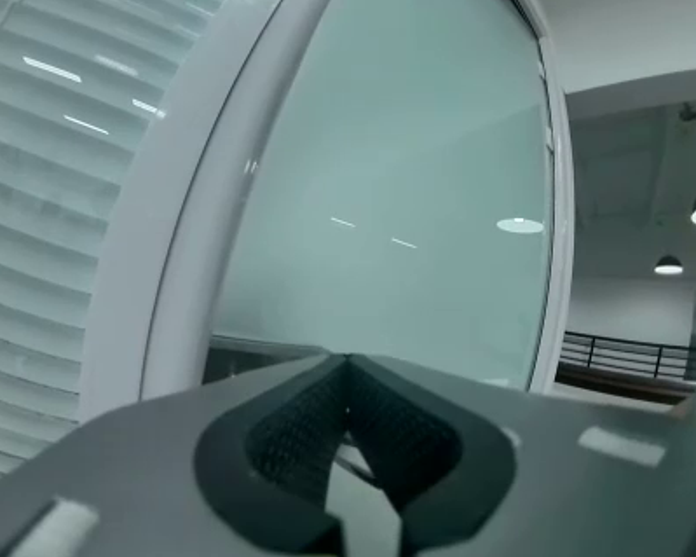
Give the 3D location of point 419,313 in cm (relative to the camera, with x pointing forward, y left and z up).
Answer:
(30.6, -8.3, -4.2)

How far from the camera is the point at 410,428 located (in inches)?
2.89

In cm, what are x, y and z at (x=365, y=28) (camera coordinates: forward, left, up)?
(20.3, -1.8, 26.3)

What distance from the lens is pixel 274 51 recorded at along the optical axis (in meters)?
0.140

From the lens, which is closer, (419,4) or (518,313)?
(419,4)

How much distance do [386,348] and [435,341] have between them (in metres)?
0.089

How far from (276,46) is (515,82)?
0.623m

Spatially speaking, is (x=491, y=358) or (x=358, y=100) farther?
(x=491, y=358)

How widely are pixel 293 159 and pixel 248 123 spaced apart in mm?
49

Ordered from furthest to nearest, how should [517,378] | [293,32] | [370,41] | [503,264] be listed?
[517,378]
[503,264]
[370,41]
[293,32]

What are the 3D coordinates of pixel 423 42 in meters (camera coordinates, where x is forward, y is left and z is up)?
(0.255, -0.101, 0.307)

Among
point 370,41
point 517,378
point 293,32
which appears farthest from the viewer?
point 517,378

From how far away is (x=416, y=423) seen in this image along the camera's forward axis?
7.1cm

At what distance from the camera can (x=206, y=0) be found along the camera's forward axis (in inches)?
3.97

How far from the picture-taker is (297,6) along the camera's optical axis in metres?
0.139

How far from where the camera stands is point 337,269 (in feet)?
0.752

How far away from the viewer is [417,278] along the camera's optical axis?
29.6 cm

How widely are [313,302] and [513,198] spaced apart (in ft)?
1.498

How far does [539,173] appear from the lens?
0.556 m

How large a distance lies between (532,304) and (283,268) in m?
0.624

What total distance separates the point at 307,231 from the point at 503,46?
0.672 m

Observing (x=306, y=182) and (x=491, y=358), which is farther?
(x=491, y=358)

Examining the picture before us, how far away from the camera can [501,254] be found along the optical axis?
427 mm
